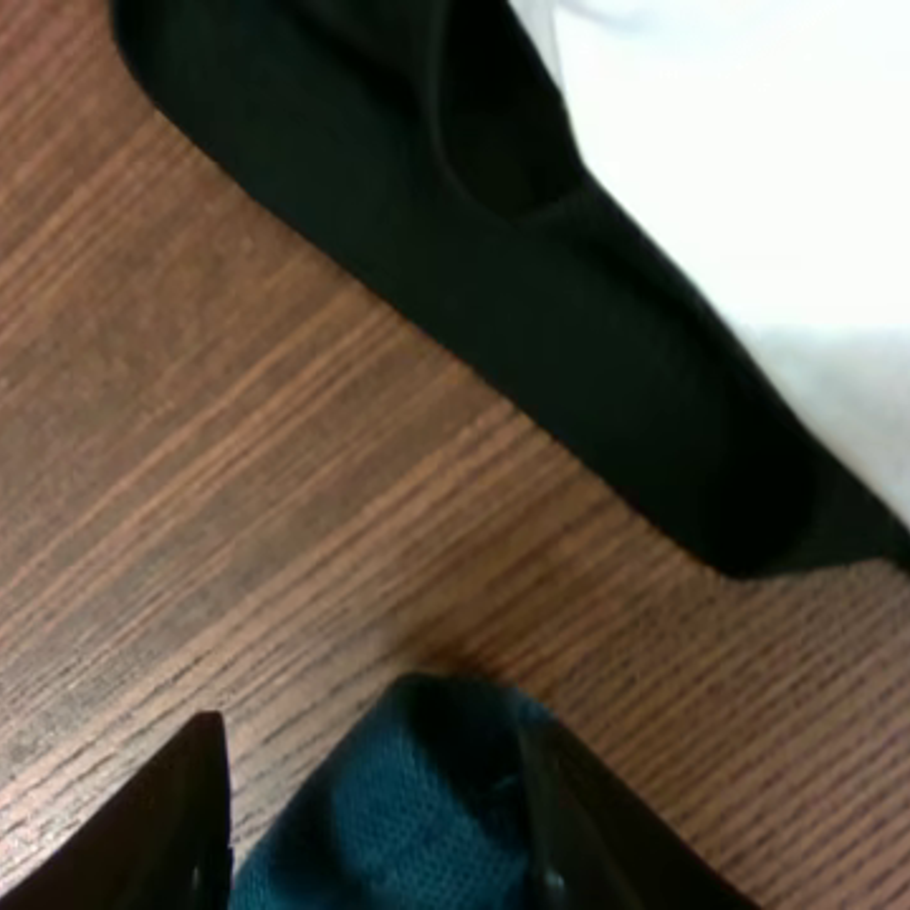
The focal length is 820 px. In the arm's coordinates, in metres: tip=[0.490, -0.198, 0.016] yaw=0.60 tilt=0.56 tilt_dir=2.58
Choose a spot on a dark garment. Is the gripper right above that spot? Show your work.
Dark garment: pixel (372, 104)
Going straight down, the gripper lands at: (403, 735)
Gap right in the image ≈ -0.006 m
Gap up in the image ≈ 0.084 m
Image right, in the arm's axes = (cos(yaw), sin(yaw)) = (cos(0.60), sin(0.60)) = (0.825, 0.565)
Image up, in the arm's axes = (-sin(yaw), cos(yaw)) = (-0.565, 0.825)
Move = gap right * image right + gap up * image up = -0.006 * (0.825, 0.565) + 0.084 * (-0.565, 0.825) = (-0.052, 0.066) m
Goal = tip + move = (0.490, -0.198) + (-0.052, 0.066) = (0.438, -0.132) m
Distance to move = sqrt((-0.052)^2 + 0.066^2) = 0.084 m
Lined up (within 0.02 m)? 0.084 >= 0.02, so no
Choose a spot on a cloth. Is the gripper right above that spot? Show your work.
Cloth: pixel (906, 168)
Going straight down, the gripper lands at: (403, 735)
Gap right in the image ≈ 0.056 m
Gap up in the image ≈ 0.065 m
Image right, in the arm's axes = (cos(yaw), sin(yaw)) = (cos(0.60), sin(0.60)) = (0.825, 0.565)
Image up, in the arm's axes = (-sin(yaw), cos(yaw)) = (-0.565, 0.825)
Move = gap right * image right + gap up * image up = 0.056 * (0.825, 0.565) + 0.065 * (-0.565, 0.825) = (0.009, 0.085) m
Goal = tip + move = (0.490, -0.198) + (0.009, 0.085) = (0.499, -0.113) m
Distance to move = sqrt(0.009^2 + 0.085^2) = 0.085 m
Lined up (within 0.02 m)? 0.085 >= 0.02, so no
